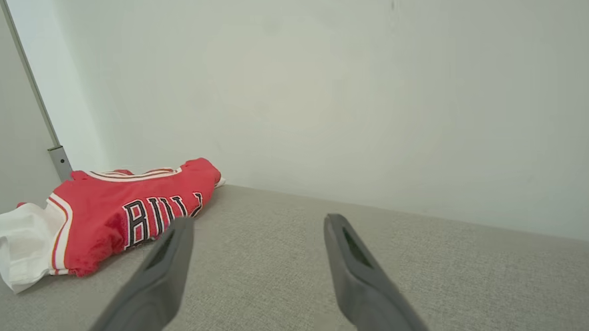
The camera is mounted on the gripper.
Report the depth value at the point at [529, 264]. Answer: about 27.4 cm
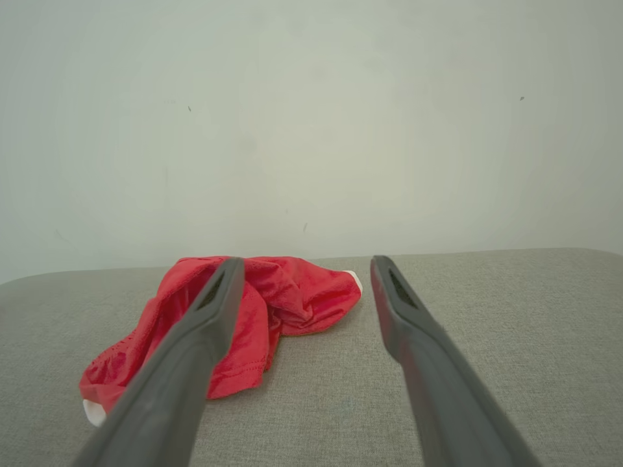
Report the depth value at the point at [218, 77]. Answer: about 57.7 cm
